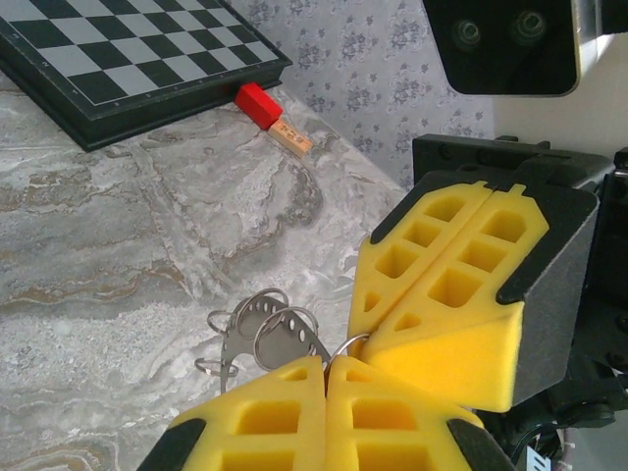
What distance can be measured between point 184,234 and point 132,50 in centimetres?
23.2

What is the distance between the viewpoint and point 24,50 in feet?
1.185

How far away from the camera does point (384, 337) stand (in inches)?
3.69

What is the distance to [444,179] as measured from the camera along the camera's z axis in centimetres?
12.7

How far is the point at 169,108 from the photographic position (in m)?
0.445

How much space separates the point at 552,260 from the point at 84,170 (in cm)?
40.3

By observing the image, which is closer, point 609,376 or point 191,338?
point 191,338

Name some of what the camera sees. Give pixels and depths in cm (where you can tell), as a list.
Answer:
- pale tan key (291, 139): 54.4 cm
- perforated metal plate (257, 345)
- thin silvery keyring (354, 343)

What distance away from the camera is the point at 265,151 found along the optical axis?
20.57 inches

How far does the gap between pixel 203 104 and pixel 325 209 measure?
0.209 metres

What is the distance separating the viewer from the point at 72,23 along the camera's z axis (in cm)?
41.5

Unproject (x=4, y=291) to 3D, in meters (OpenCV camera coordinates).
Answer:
(-0.232, 0.041, 0.281)

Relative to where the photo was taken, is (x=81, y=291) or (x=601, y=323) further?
(x=81, y=291)

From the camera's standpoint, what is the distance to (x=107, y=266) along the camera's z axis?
1.082 feet

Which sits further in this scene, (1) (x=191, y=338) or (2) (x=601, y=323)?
(1) (x=191, y=338)

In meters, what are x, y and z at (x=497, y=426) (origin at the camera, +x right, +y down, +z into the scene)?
(0.205, 0.218, 0.437)

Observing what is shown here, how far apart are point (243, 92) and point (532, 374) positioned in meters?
0.517

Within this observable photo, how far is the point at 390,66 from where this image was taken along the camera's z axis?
63.2 centimetres
